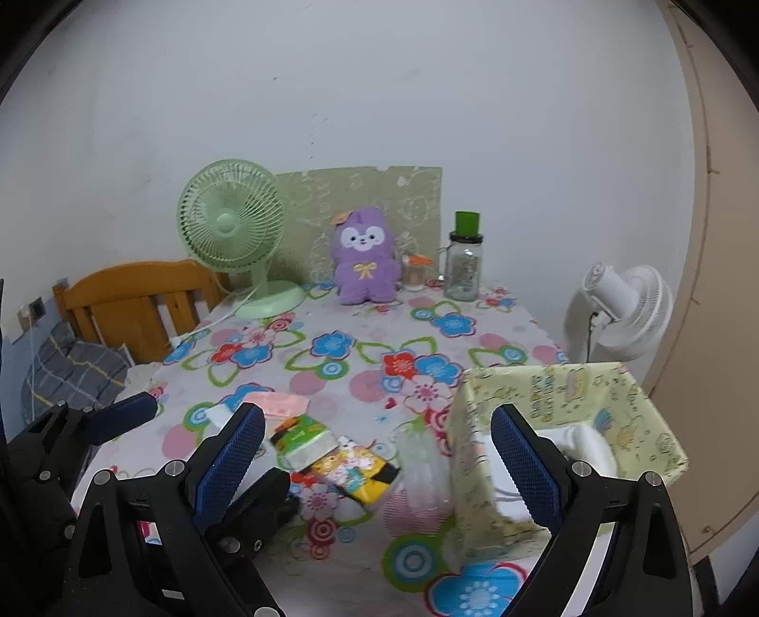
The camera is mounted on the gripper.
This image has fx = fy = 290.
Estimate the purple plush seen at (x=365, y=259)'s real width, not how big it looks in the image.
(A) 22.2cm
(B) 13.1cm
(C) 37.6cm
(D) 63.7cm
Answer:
(B)
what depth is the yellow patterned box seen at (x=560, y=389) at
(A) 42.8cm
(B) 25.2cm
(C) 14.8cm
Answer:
(B)
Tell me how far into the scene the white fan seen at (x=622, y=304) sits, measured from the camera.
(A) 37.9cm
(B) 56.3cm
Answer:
(B)
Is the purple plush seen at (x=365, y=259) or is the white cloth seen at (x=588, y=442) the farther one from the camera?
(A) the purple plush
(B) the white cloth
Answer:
(A)
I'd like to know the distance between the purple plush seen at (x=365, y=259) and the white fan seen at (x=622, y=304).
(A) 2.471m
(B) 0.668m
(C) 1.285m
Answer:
(B)
